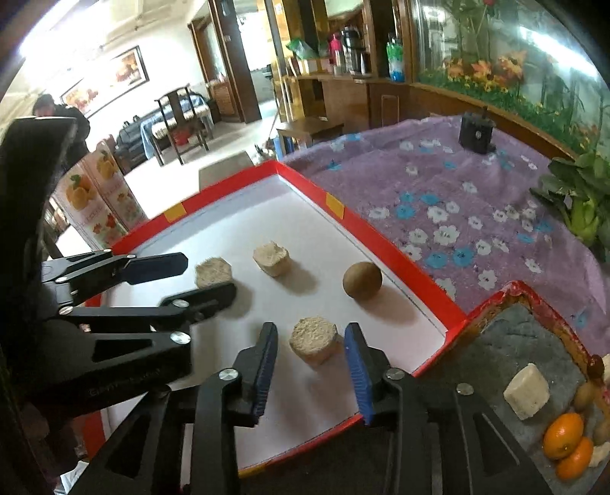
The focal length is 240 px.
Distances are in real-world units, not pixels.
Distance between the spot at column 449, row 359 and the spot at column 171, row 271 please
20.4 cm.
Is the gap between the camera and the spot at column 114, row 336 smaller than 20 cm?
Yes.
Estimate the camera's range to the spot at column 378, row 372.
7.7 cm.
